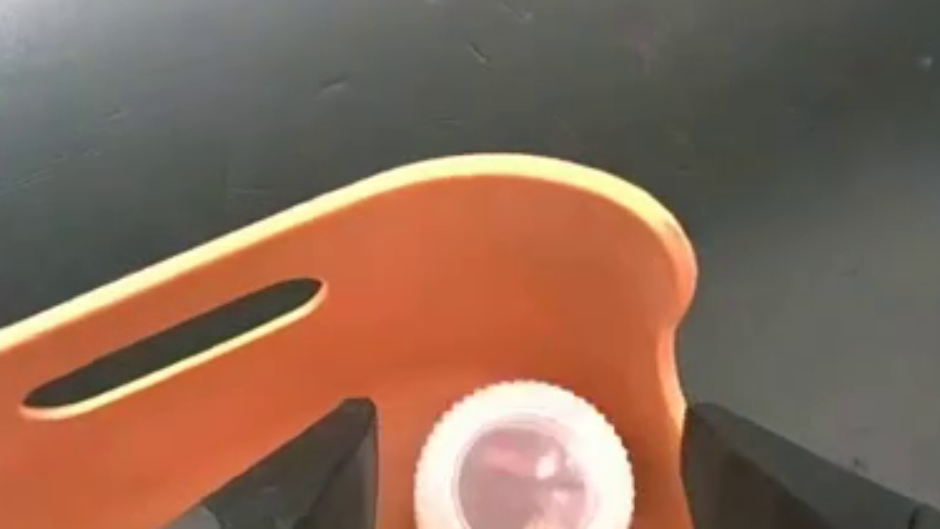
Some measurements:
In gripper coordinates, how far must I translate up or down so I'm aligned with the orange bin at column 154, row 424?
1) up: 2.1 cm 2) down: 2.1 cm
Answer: 2
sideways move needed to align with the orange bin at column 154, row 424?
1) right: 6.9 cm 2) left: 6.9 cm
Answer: 2
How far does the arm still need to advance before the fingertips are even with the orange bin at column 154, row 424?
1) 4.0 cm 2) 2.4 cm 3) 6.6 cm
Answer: 1
